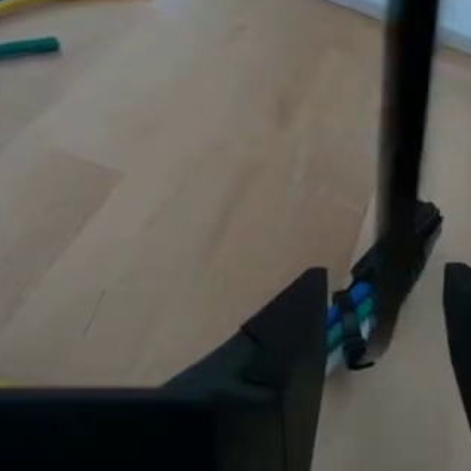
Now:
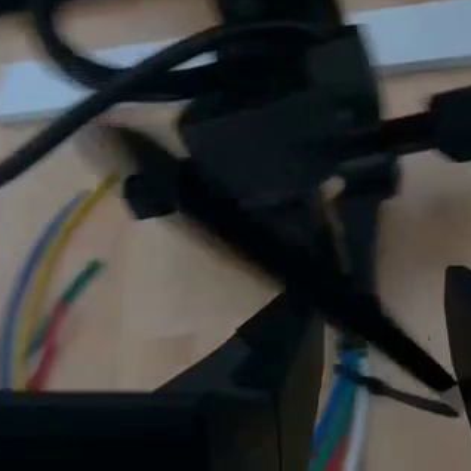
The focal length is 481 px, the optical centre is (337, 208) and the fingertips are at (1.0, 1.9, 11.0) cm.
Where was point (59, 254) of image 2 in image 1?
[11, 15]
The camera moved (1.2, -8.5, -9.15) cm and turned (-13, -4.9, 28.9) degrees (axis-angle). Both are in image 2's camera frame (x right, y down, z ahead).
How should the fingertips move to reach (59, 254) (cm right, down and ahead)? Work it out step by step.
Same point in image 1: (11, 15)
Lens distortion: small
Without the rotation = (11, 15) rotated by (13, 4.9, -28.9) degrees = (-35, 81)
Disparity in y = 81 - 254 = -173 px
Pixels from centre = 81 - 208 = -127 px
Depth = (focal length · move down - pixels from centre · move ahead) / disparity = (481 · (-8.5) - (-127) · (-9.15)) / (-173) = (-4088.5 - 1162.05) / (-173) = -5250.55 / (-173) = 30.4 cm
Right of the camera = (x - centre x) · depth / focal length = (59 - 337) · 30.4 / 481 = -17.6 cm
Down from the camera = (y - centre y) · depth / focal length = (254 - 208) · 30.4 / 481 = 2.9 cm
Offset = (right, down, depth) - fingertips = (-17.6, 2.9, 30.4) - (1.0, 1.9, 11.0) = (-18.6, 1.0, 19.4) cm
Between the fingers? no
